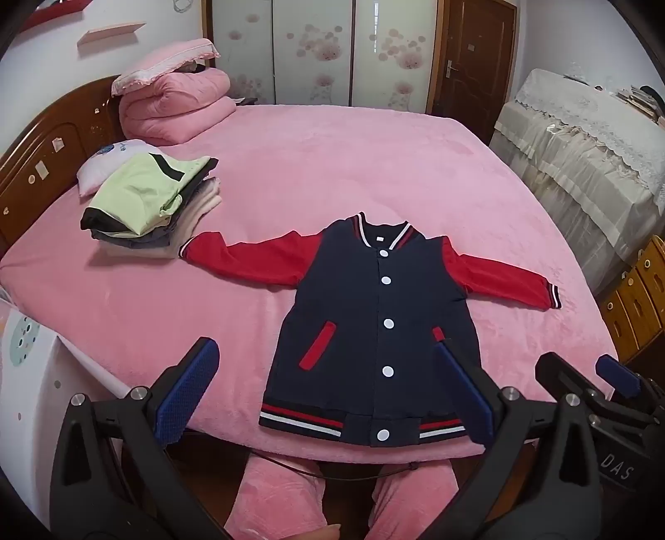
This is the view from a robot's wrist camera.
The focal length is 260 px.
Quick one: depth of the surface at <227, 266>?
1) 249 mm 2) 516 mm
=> 2
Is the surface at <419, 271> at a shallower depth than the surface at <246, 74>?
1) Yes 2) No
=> 1
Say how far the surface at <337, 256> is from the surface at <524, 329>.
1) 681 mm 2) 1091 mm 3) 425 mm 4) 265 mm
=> 3
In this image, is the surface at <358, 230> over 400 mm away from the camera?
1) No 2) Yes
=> 2
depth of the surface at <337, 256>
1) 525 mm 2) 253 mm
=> 1
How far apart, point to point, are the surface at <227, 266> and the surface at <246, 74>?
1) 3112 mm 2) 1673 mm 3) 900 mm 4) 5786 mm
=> 1
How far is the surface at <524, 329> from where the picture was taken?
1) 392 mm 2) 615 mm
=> 1
